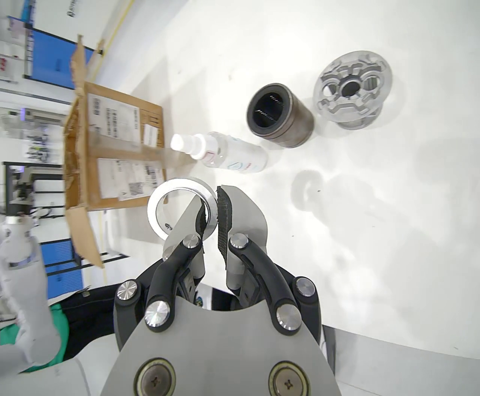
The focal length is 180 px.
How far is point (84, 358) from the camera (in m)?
0.361
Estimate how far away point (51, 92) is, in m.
3.399
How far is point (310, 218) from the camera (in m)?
0.217
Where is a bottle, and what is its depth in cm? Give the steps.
Location: (225, 153)
Opposite edges: (214, 168), (224, 134)
Size in pixels = sqrt((224 - 214)**2 + (168 - 134)**2) = 35 px
Actual size ~ 3.7 cm
Distance = focal length * actual size / size in pixels = 180 * 3.7 / 35 = 19.0 cm
